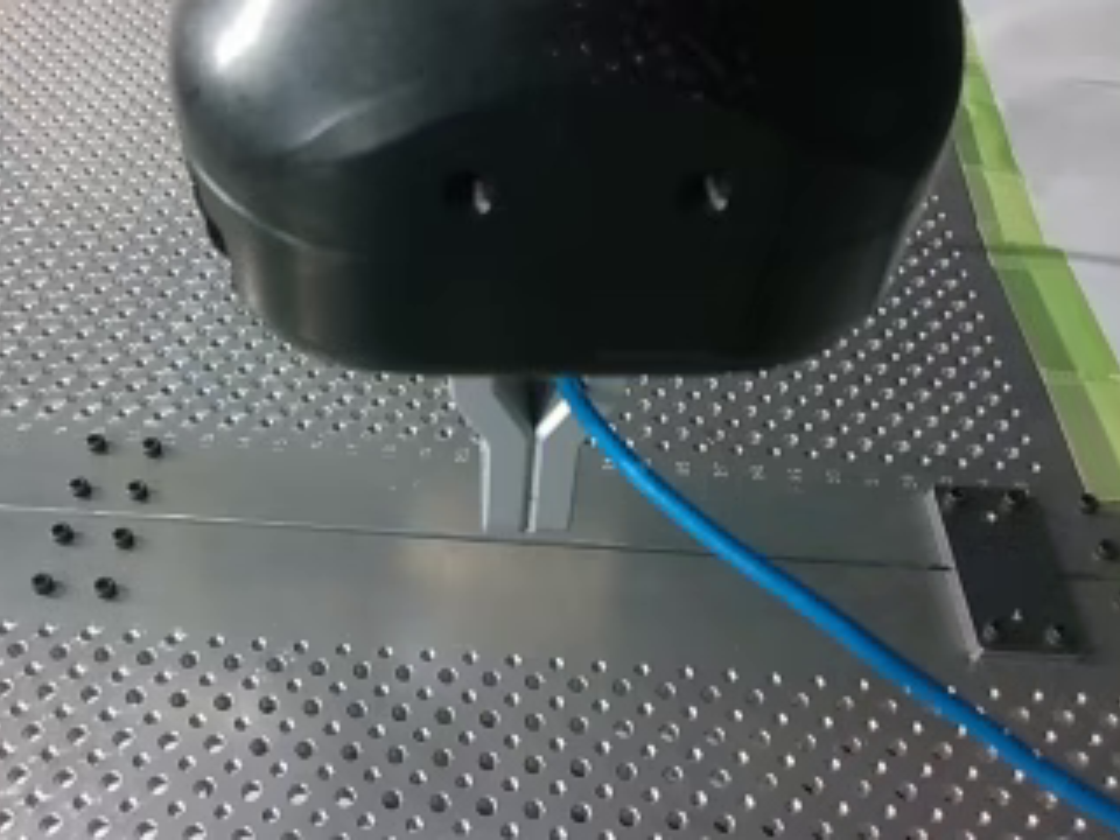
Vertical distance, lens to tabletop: 0.439m
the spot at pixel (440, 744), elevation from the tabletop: 0.000m
